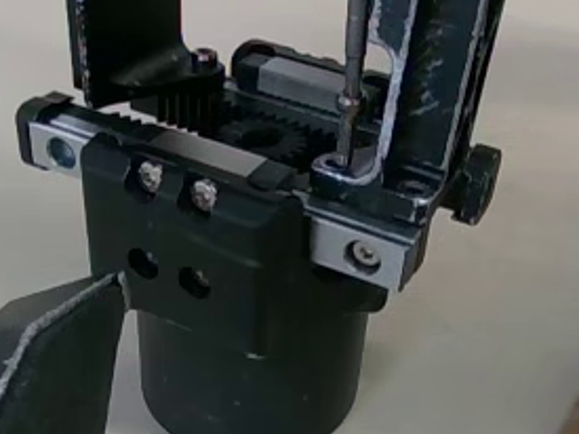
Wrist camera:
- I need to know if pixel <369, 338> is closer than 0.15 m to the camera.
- no
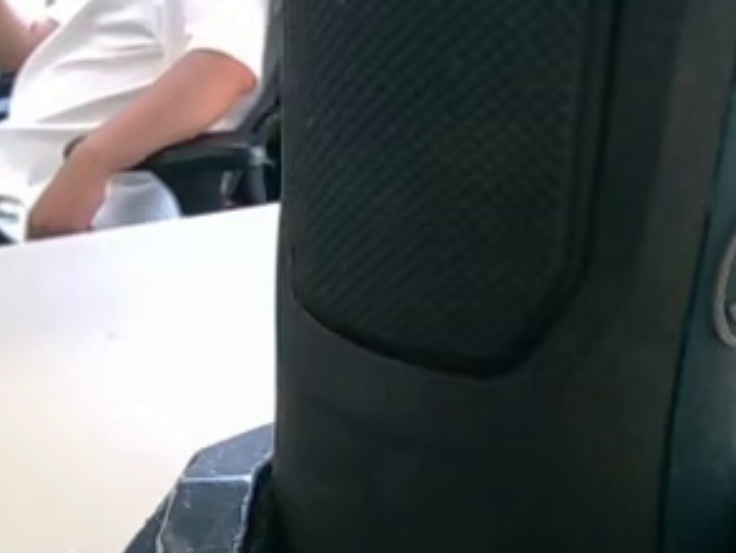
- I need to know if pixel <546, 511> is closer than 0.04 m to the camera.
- no
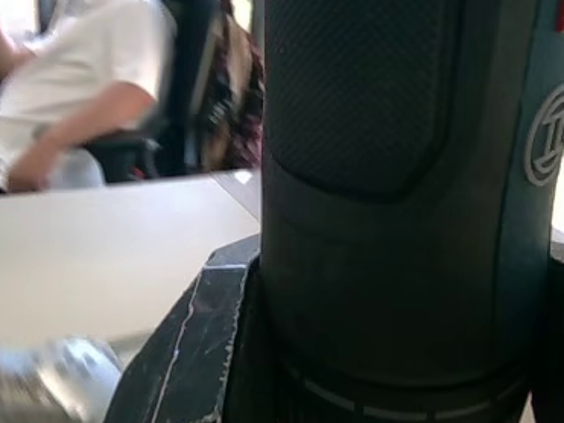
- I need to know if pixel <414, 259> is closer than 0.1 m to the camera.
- yes
